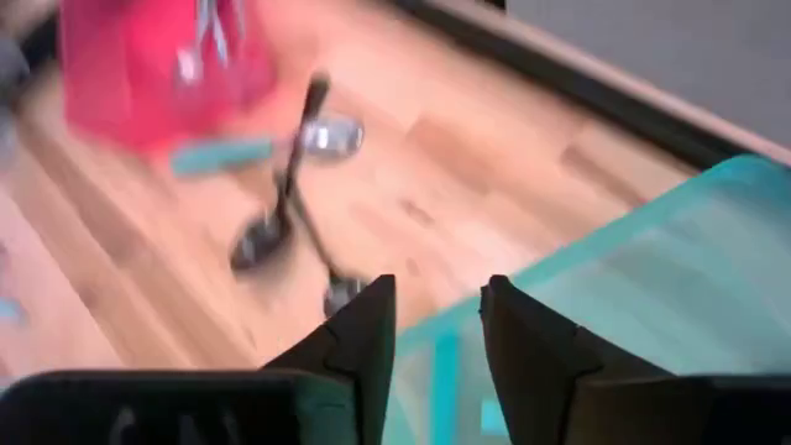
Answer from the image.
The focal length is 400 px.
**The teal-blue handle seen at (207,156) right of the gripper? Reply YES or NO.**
NO

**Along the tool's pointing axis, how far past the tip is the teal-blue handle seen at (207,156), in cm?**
about 29 cm

